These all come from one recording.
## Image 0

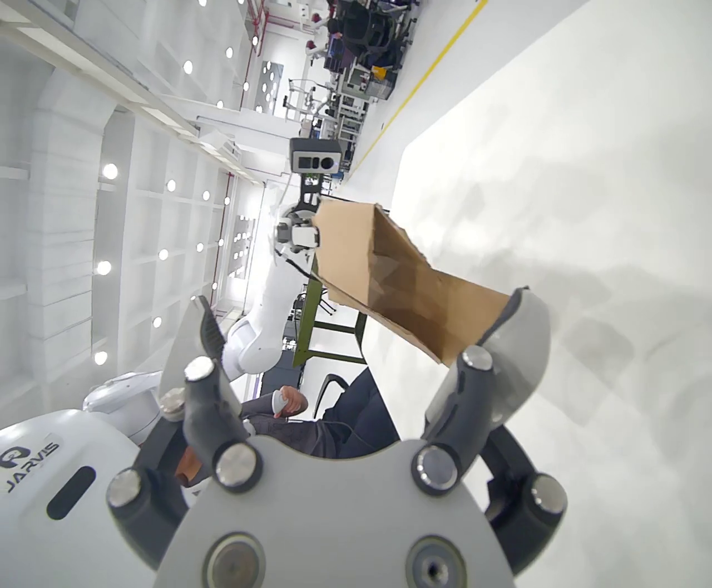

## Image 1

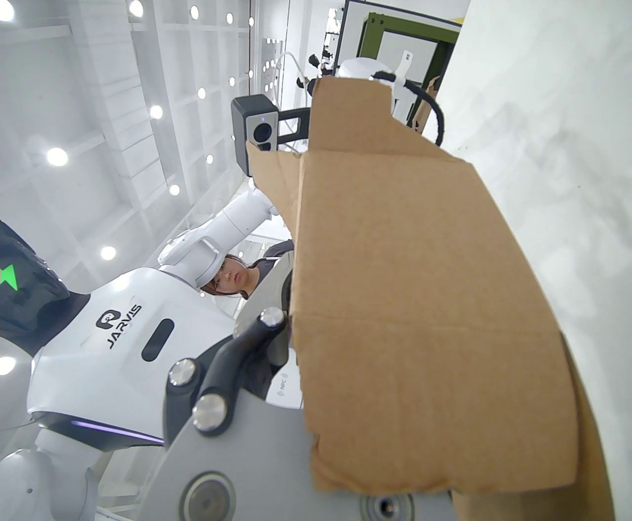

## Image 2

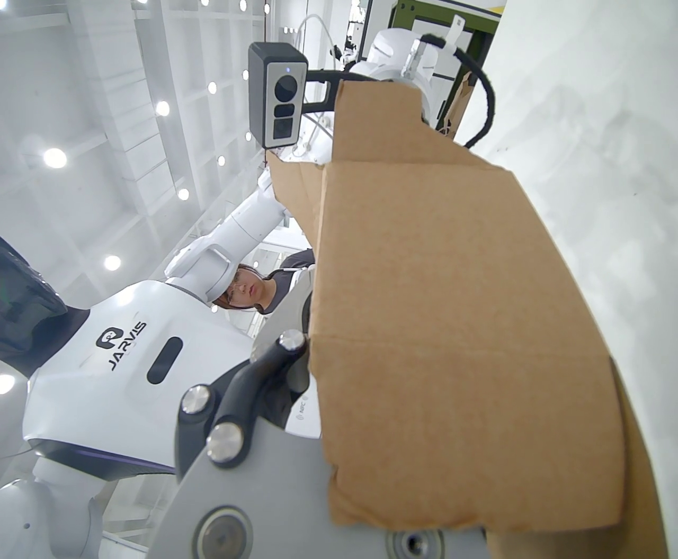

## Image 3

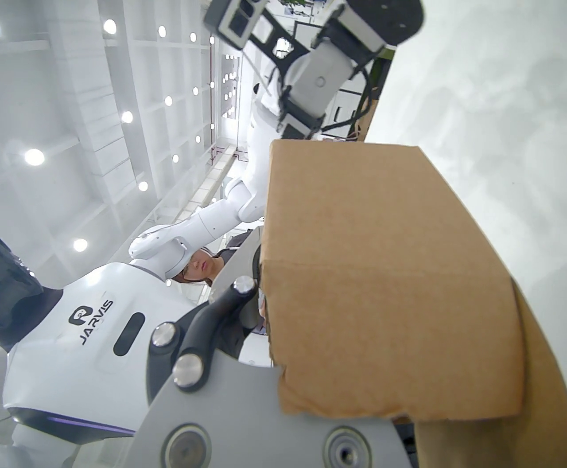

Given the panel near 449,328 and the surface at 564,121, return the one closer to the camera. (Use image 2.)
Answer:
panel near 449,328
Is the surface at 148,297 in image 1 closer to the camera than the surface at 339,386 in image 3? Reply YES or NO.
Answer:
NO
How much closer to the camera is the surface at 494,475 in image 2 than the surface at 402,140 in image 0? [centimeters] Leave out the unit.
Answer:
290
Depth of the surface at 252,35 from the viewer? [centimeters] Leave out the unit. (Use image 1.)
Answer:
598
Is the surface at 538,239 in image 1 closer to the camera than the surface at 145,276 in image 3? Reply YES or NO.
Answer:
YES
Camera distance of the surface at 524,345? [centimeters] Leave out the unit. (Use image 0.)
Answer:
8
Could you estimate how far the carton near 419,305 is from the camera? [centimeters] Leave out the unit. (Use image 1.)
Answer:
6
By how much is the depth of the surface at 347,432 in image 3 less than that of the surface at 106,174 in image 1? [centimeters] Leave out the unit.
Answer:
386
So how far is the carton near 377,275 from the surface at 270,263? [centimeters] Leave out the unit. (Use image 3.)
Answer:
3
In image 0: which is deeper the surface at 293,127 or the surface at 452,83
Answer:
surface at 293,127
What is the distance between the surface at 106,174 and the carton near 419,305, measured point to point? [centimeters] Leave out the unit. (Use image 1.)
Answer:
540
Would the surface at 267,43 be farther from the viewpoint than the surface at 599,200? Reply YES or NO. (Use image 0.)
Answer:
YES
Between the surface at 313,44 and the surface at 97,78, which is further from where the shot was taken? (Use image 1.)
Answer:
surface at 313,44
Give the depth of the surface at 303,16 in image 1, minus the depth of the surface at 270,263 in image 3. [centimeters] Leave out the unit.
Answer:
529
